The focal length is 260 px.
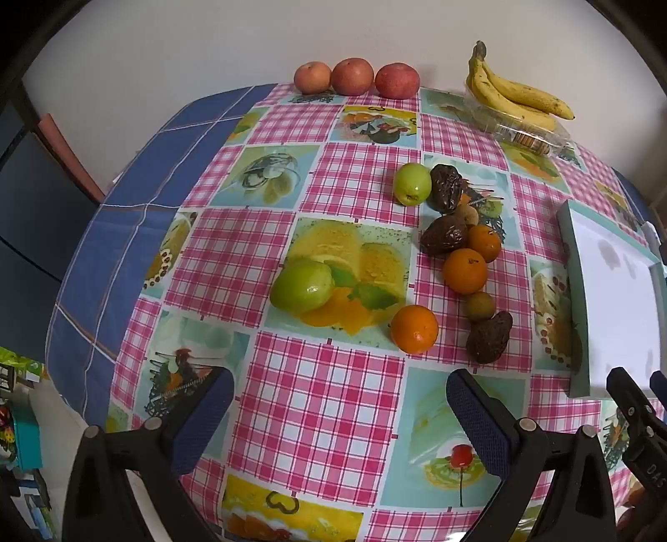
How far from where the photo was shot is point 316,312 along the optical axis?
20.9 cm

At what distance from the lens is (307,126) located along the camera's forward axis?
12.06 inches

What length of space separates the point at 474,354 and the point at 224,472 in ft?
0.73

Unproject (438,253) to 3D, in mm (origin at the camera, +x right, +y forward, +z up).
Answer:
(88, 210, 35)

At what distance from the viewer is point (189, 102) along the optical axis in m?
0.45

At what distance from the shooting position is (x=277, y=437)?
171 mm

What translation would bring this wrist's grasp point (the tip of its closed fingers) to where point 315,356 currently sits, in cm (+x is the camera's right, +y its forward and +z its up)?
(-1.7, 6.5, -1.4)

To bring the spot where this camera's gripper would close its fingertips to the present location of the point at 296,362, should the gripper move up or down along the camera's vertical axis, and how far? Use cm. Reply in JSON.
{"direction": "down", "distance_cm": 2.0}

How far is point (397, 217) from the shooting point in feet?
0.79

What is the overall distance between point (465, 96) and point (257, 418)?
0.51 m

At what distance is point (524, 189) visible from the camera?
0.795 feet

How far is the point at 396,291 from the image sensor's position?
21.1 cm

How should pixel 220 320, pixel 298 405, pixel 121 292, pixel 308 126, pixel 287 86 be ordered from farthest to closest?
pixel 287 86
pixel 308 126
pixel 121 292
pixel 220 320
pixel 298 405

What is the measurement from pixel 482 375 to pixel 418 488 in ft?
0.34

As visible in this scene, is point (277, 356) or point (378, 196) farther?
point (378, 196)

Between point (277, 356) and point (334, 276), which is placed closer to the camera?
point (277, 356)

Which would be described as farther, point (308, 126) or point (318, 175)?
point (308, 126)

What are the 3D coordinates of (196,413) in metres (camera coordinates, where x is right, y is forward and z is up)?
(-0.047, 0.070, -0.040)

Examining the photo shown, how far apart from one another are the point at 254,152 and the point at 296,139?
6.1 centimetres

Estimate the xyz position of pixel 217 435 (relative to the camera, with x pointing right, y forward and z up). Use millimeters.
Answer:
(-100, 172, -119)

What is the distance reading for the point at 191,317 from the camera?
0.711 feet

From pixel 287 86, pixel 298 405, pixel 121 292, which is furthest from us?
pixel 287 86

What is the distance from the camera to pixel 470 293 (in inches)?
7.46

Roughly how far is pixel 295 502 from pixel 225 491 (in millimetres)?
62

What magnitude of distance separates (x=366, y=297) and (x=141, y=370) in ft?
0.78

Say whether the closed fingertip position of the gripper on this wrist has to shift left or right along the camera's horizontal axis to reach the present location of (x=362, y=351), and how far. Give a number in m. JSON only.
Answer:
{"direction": "right", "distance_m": 0.019}

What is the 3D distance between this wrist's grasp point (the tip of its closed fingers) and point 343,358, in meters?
0.07
